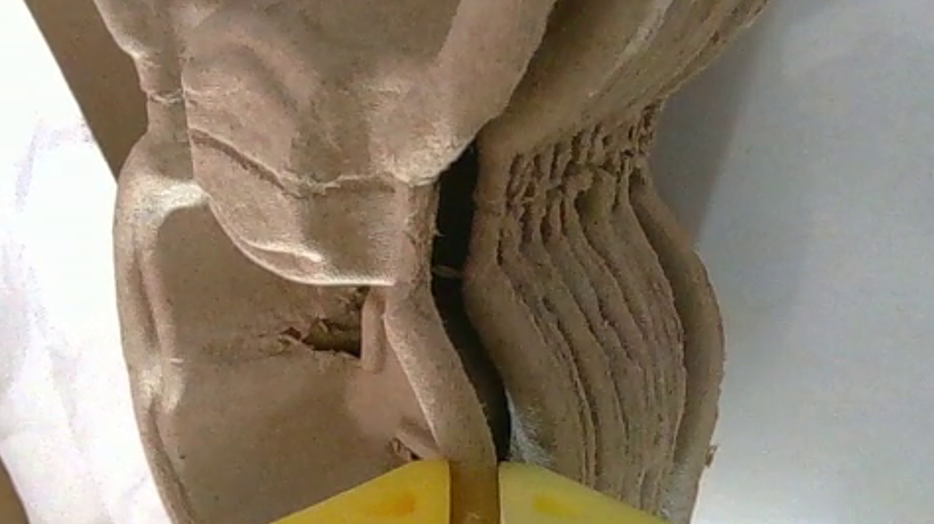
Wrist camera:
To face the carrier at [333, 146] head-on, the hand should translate 0.02 meters left and 0.04 meters up.
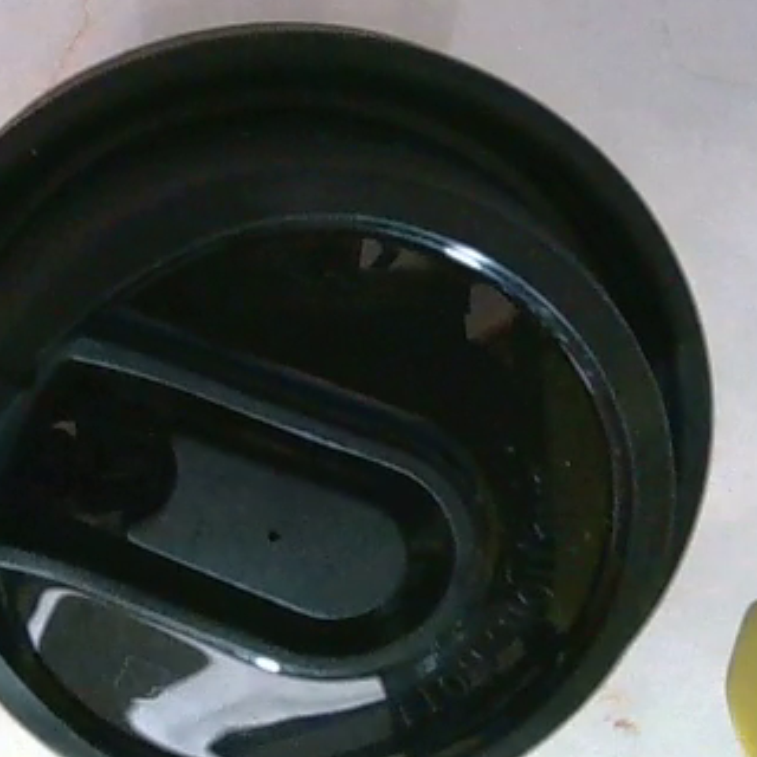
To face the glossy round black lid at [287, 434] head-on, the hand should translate 0.00 meters right and 0.02 meters up.
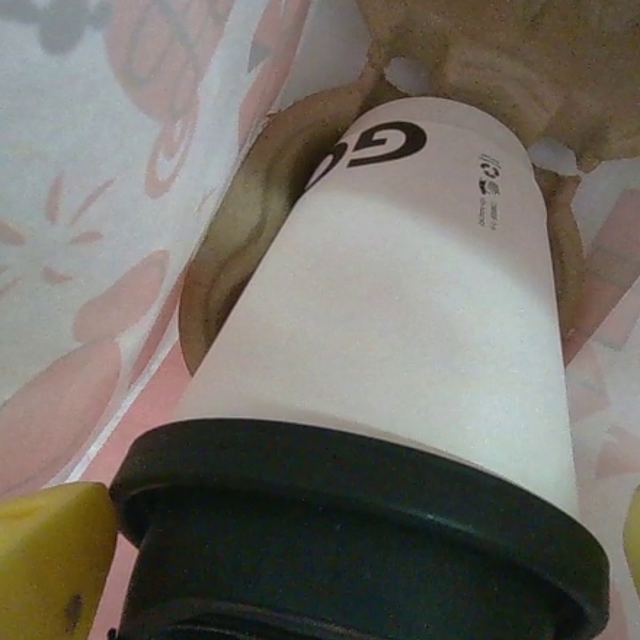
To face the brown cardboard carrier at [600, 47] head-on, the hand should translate 0.06 meters right and 0.07 meters up.
